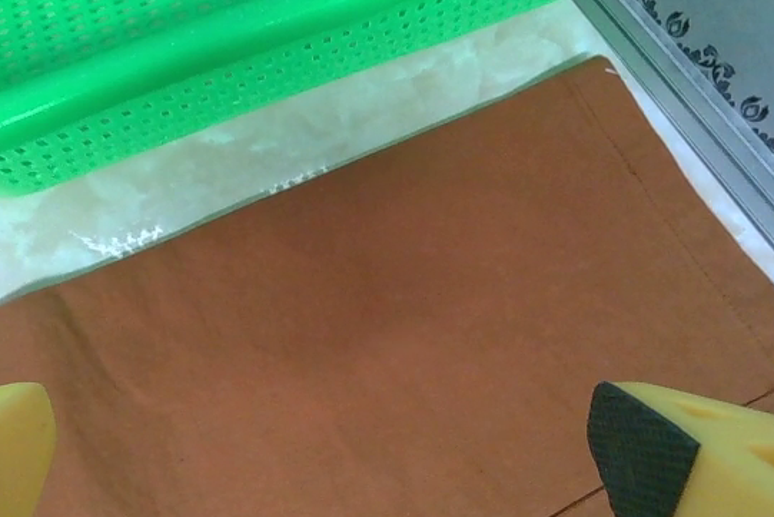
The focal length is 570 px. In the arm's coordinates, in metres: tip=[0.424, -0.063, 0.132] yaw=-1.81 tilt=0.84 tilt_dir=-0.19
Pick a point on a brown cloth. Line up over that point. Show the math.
Brown cloth: at (369, 355)
Spot straight below the gripper: (342, 420)
Gap right in the picture ≈ 0.011 m
Gap up in the picture ≈ 0.022 m
Picture right, in the arm's axes = (cos(yaw), sin(yaw)) = (cos(-1.81), sin(-1.81)) = (-0.237, -0.972)
Picture up, in the arm's axes = (-sin(yaw), cos(yaw)) = (0.972, -0.237)
Move = gap right · picture right + gap up · picture up = 0.011 · (-0.237, -0.972) + 0.022 · (0.972, -0.237) = (0.019, -0.016) m
Goal = tip + move = (0.424, -0.063) + (0.019, -0.016) = (0.443, -0.079) m
Distance to move = √(0.019² + (-0.016)²) = 0.025 m
Already lined up (within 0.02 m)? 0.025 ≥ 0.02, so no
